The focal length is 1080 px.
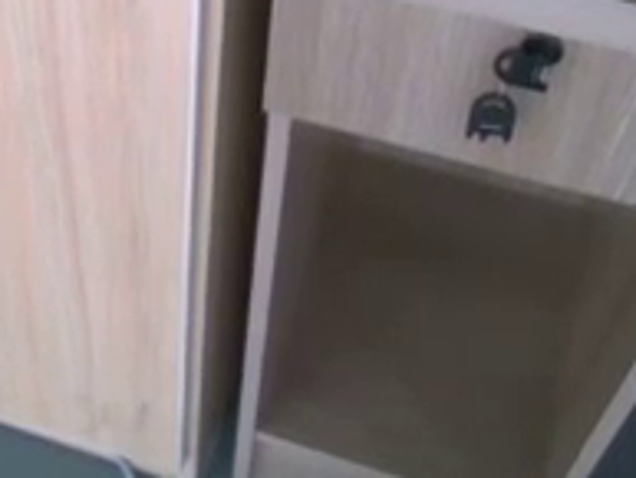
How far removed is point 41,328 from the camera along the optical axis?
2.743 feet

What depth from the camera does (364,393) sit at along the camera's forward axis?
1.004 metres

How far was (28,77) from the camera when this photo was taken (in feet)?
2.083

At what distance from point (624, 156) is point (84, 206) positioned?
33.7cm

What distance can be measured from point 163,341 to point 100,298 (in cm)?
6.0

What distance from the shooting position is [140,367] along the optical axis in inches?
33.56

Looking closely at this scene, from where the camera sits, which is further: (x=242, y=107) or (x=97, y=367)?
(x=97, y=367)

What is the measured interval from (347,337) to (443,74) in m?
0.485

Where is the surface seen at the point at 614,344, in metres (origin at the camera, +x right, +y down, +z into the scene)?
(0.212, 0.077, 0.830)

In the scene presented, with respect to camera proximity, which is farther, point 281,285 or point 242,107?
point 281,285

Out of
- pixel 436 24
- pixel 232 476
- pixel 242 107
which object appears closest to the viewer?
pixel 436 24

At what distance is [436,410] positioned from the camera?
1.005 metres

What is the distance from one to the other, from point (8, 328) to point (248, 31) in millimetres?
355

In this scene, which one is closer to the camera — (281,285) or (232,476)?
(281,285)

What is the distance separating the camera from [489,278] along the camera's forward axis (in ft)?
3.581

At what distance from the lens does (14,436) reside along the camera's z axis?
40.74 inches

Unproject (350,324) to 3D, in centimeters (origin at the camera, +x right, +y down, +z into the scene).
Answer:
(2.7, 8.2, 104.2)

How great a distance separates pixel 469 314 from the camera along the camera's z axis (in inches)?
41.89

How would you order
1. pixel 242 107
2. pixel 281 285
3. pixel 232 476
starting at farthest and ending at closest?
pixel 232 476 → pixel 281 285 → pixel 242 107

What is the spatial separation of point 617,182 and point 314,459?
46.1cm

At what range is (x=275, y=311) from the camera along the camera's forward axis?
2.789 ft

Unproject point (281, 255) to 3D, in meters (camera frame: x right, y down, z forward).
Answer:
(-0.028, 0.013, 0.781)

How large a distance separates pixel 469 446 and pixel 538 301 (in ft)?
0.567
